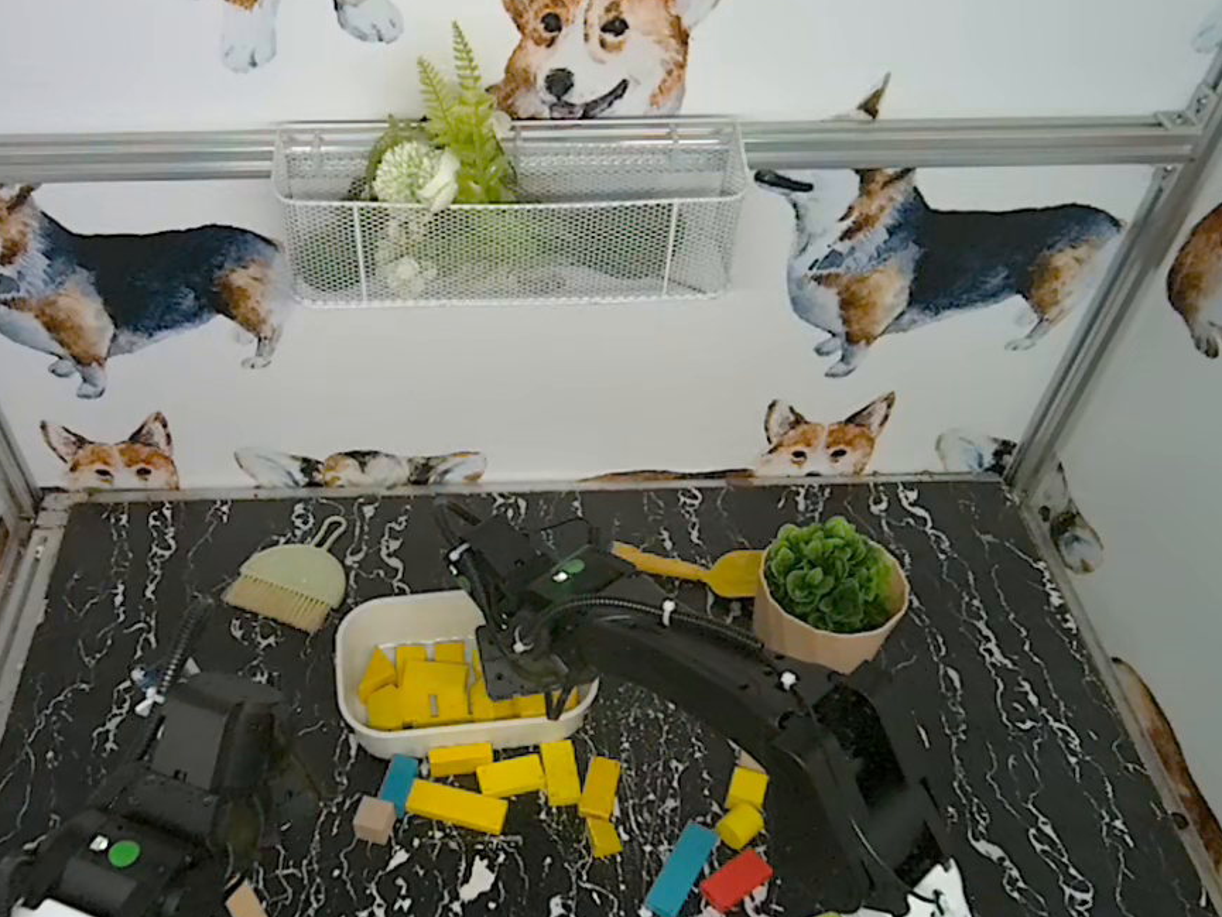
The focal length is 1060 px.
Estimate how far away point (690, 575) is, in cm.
114.9
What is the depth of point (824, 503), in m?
1.234
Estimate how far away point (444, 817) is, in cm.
97.3
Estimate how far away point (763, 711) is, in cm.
62.6
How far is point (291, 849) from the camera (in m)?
0.953
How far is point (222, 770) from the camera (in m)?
0.599
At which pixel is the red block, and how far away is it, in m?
(732, 885), 0.927 m
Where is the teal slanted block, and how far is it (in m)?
(678, 869), 0.929 m
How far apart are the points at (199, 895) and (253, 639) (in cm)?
57.1
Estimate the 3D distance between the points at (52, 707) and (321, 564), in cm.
31.2
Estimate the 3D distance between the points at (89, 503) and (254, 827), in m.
0.729
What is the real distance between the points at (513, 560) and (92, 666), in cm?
51.7
